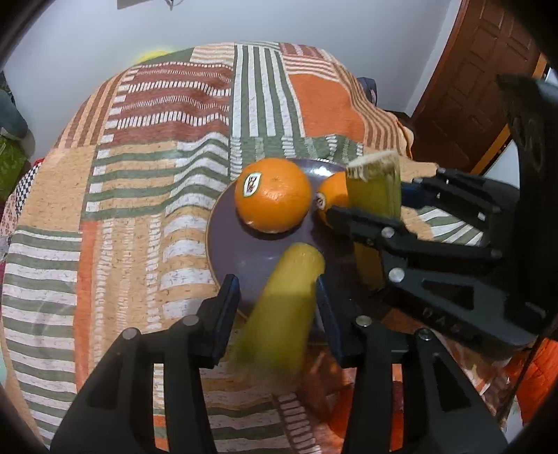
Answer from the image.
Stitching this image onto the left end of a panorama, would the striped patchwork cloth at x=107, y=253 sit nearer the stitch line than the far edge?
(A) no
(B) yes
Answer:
A
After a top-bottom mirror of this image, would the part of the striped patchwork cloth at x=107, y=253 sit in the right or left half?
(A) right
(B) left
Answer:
B
